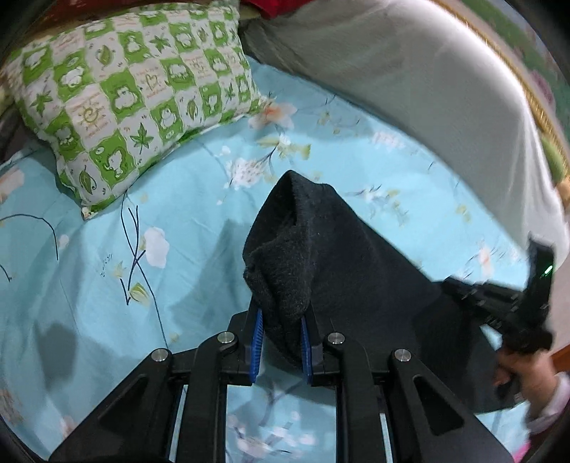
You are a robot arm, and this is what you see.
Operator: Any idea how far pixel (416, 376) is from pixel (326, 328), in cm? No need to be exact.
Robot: Somewhere around 4 cm.
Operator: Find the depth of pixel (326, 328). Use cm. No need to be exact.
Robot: Approximately 8 cm.
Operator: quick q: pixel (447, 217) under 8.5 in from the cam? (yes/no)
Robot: No.
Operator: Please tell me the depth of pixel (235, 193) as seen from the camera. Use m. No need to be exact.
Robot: 0.25 m or so.
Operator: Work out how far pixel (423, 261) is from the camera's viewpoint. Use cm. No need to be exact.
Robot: That's 30 cm.
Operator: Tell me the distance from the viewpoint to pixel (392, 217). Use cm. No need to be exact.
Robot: About 32 cm.
